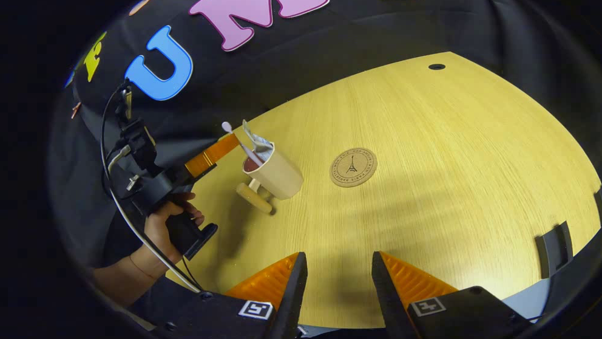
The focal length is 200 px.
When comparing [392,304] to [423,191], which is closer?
[392,304]

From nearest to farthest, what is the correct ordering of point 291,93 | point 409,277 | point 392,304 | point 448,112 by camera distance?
point 392,304, point 409,277, point 448,112, point 291,93

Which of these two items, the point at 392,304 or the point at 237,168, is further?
the point at 237,168

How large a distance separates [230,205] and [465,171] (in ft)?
1.723

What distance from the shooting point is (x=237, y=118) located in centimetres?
79.8

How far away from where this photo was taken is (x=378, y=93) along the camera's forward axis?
46.7cm

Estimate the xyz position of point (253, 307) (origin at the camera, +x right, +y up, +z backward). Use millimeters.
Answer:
(-27, -75, -71)

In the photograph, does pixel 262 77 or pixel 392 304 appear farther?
pixel 262 77

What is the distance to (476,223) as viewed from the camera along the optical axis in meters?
0.162

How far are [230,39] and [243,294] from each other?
690 mm

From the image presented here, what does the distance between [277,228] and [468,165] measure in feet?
1.159

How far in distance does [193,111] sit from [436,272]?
92.9 cm

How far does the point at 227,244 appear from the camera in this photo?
15.74 inches

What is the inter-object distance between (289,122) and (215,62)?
1.210ft

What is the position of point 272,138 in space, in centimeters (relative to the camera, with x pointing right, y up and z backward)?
(-9.2, 11.0, -60.2)

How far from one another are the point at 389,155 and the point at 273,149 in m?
0.205

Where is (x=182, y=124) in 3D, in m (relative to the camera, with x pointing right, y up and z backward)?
(-0.538, 0.221, -0.736)

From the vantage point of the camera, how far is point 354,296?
0.197 metres

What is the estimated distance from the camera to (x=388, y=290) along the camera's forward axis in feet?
0.276

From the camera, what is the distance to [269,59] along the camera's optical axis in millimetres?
550

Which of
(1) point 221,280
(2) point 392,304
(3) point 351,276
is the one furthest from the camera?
(1) point 221,280

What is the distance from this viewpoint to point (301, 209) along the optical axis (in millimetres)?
349

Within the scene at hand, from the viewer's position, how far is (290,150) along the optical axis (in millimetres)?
495
